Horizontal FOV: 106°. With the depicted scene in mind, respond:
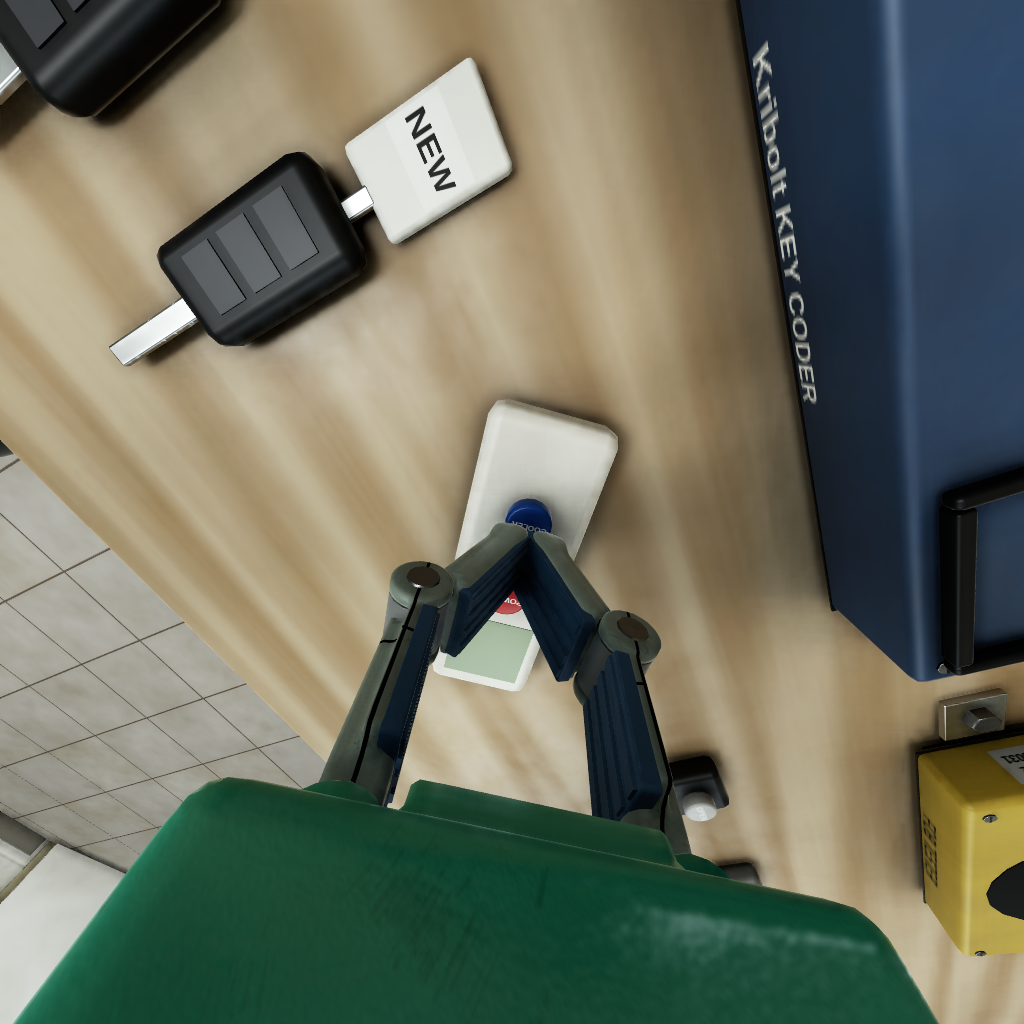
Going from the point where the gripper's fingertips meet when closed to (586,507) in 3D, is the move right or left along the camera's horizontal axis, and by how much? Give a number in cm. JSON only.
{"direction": "right", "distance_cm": 2.6}

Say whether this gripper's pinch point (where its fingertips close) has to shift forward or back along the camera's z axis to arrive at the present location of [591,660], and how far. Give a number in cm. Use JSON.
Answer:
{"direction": "back", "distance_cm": 3.0}

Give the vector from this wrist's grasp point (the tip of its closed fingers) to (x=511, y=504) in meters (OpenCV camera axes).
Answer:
(-0.003, -0.022, 0.024)

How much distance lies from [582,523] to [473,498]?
44 millimetres

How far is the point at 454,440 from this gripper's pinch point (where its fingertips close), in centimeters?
6.4

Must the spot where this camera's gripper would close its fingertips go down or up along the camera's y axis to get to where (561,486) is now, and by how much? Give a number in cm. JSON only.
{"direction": "up", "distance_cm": 2.9}

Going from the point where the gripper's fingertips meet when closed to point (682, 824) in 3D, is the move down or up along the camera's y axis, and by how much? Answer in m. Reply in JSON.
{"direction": "down", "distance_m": 0.032}

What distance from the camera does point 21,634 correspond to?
1.311m

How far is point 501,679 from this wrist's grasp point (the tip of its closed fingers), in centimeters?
9.1

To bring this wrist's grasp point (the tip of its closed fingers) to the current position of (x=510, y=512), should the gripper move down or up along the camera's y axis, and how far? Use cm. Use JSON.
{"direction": "up", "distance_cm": 1.9}

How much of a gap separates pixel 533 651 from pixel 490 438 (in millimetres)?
104

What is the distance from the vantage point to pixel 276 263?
12.1 centimetres

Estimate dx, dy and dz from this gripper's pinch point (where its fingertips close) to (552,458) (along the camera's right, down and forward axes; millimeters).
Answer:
(12, -39, 15)

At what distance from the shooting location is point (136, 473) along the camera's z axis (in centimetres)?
17.3

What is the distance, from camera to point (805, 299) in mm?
115

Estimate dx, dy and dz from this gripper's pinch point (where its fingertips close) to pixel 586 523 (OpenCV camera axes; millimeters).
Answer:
(27, -14, 27)

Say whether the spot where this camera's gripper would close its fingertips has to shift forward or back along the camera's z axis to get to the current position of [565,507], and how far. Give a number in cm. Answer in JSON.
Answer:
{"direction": "forward", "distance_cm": 2.3}

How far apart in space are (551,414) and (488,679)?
132 millimetres

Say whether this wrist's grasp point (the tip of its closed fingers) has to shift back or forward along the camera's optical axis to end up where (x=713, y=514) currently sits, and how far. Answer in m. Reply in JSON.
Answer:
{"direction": "forward", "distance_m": 0.040}

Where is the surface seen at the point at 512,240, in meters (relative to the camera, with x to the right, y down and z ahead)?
(0.000, -0.090, 0.128)
